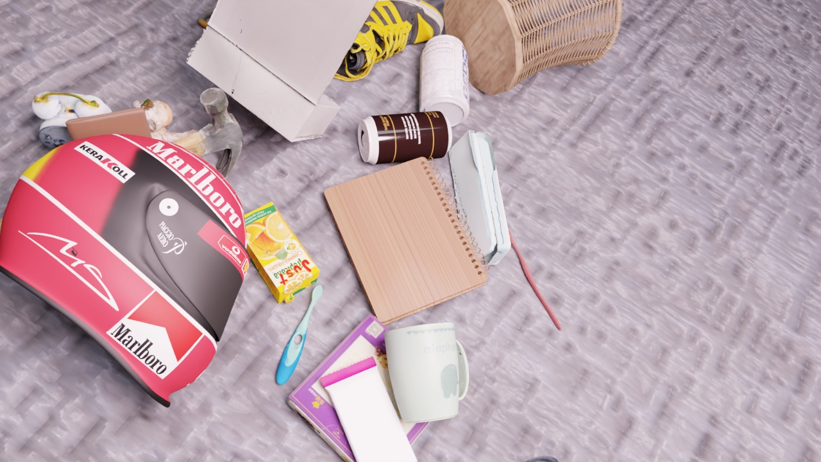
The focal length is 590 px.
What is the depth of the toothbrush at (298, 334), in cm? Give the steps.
Edge pixels: (319, 284), (279, 384)
Physical size across the view ~ 13.5 cm
Size in pixels = sqrt((319 - 279)**2 + (384 - 284)**2) = 108 px
Depth = focal length * physical size / size in pixels = 590 * 13.5 / 108 = 73.8 cm
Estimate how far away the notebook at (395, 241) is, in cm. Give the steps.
Edge pixels: (378, 171), (435, 306)
Physical size across the view ~ 20.2 cm
Size in pixels = sqrt((435 - 378)**2 + (306 - 171)**2) = 147 px
Depth = focal length * physical size / size in pixels = 590 * 20.2 / 147 = 81.1 cm
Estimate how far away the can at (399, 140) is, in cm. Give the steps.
Edge pixels: (357, 141), (451, 133)
Physical size across the view ~ 14.2 cm
Size in pixels = sqrt((451 - 357)**2 + (141 - 133)**2) = 94 px
Depth = focal length * physical size / size in pixels = 590 * 14.2 / 94 = 89.1 cm
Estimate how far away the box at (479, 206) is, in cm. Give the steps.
Edge pixels: (467, 131), (493, 265)
Physical size across the view ~ 20.1 cm
Size in pixels = sqrt((493 - 467)**2 + (265 - 131)**2) = 136 px
Depth = focal length * physical size / size in pixels = 590 * 20.1 / 136 = 87.2 cm
